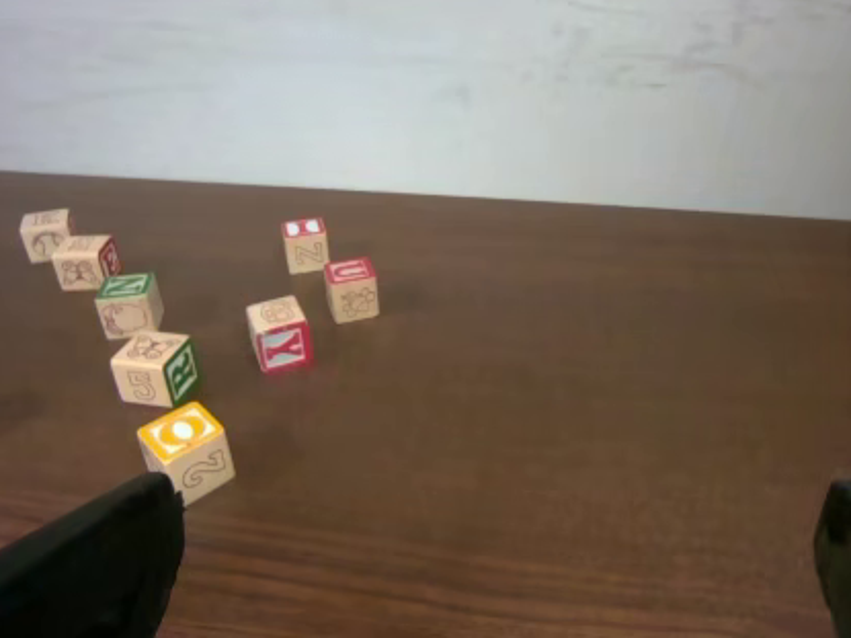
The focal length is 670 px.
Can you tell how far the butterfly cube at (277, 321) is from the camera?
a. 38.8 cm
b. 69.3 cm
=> a.
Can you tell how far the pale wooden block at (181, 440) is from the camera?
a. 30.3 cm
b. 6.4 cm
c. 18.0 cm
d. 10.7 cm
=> a.
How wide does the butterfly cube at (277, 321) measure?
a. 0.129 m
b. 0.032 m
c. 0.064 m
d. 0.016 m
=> b.
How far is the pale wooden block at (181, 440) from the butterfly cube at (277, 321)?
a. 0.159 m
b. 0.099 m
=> b.
